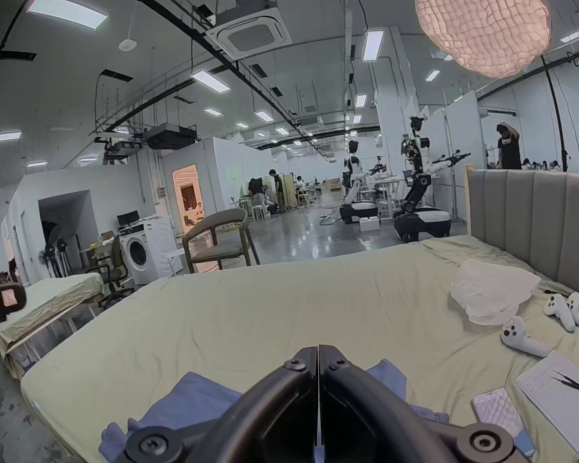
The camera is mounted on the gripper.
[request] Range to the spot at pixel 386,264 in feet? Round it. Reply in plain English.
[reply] The spot at pixel 386,264 lies at roughly 3 feet from the camera.
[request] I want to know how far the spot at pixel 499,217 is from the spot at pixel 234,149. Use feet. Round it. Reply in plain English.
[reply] The 3D distance between the spot at pixel 499,217 and the spot at pixel 234,149 comes to 28 feet.
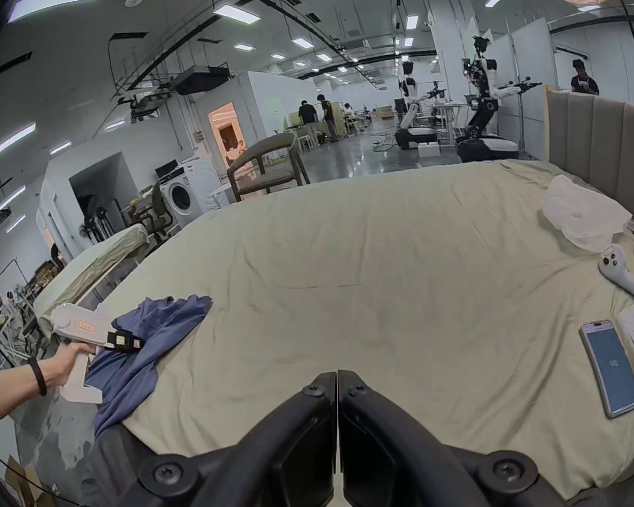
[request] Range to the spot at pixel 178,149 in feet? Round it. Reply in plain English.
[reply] The spot at pixel 178,149 lies at roughly 23 feet from the camera.
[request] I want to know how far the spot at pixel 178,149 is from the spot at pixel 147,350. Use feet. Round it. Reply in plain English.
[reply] The 3D distance between the spot at pixel 178,149 and the spot at pixel 147,350 comes to 28 feet.
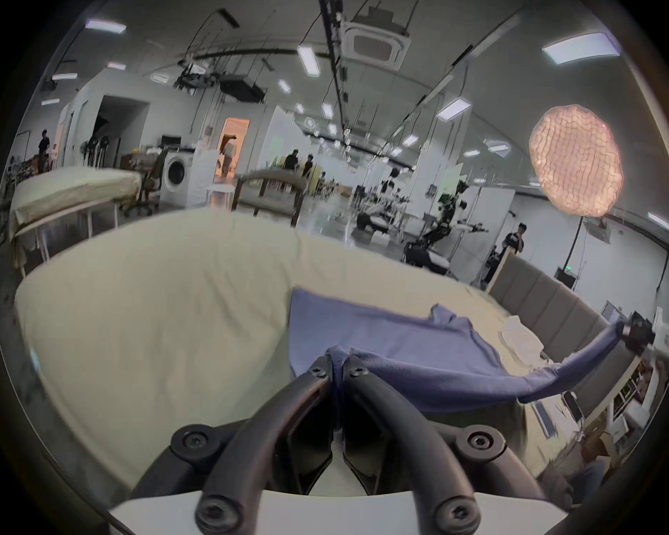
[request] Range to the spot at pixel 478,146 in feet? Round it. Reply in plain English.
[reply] The spot at pixel 478,146 lies at roughly 18 feet from the camera.
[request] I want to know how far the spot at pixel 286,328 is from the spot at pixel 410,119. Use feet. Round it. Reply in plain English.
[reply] The 3D distance between the spot at pixel 286,328 and the spot at pixel 410,119 comes to 27 feet.
